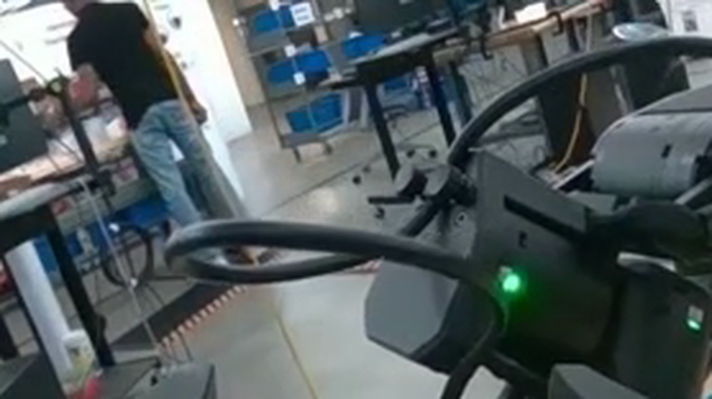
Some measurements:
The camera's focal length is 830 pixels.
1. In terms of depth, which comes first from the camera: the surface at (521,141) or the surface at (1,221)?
surface at (1,221)
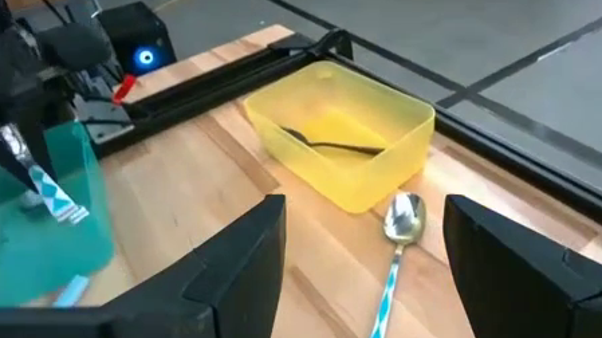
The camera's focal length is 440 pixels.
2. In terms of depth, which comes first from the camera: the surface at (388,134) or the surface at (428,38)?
surface at (388,134)
